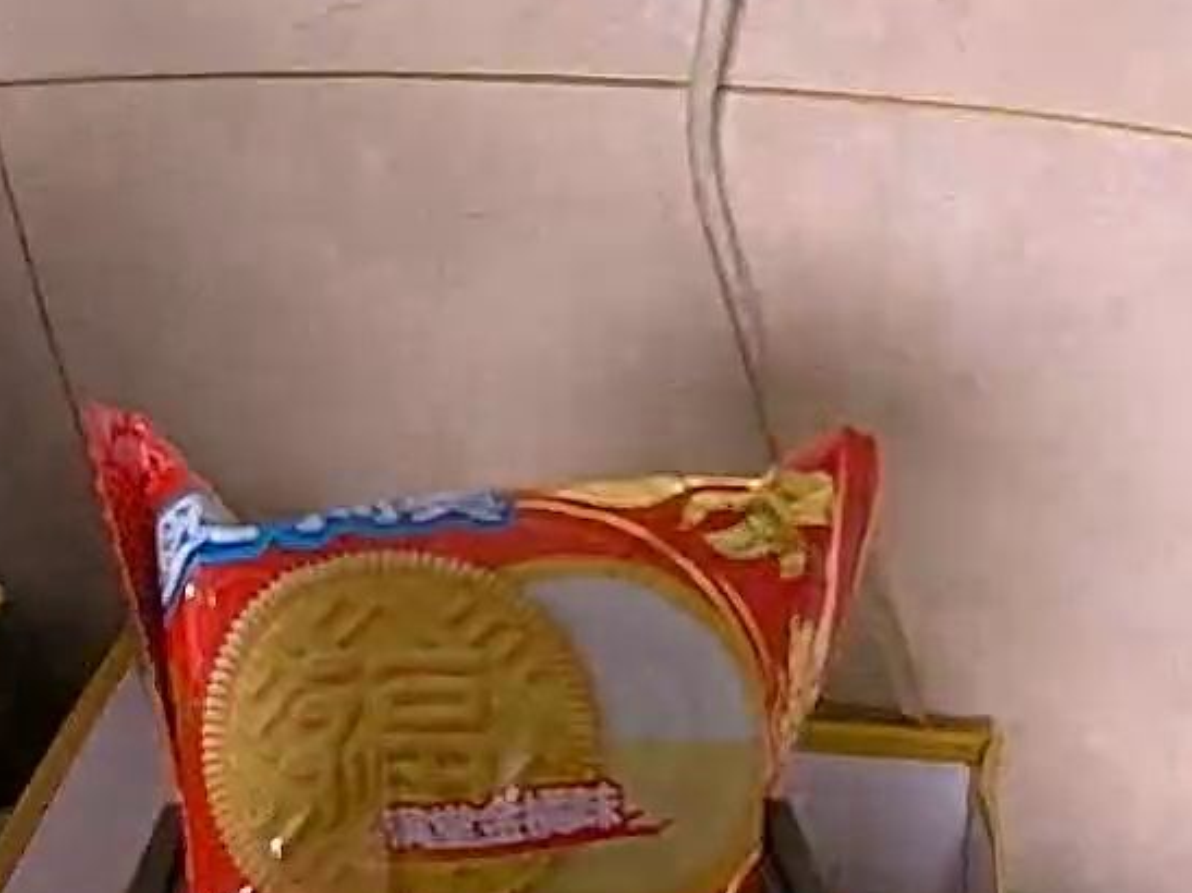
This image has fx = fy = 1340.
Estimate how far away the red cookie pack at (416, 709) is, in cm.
10.4
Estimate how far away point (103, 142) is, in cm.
41.7
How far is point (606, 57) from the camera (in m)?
0.343
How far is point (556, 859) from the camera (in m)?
0.099
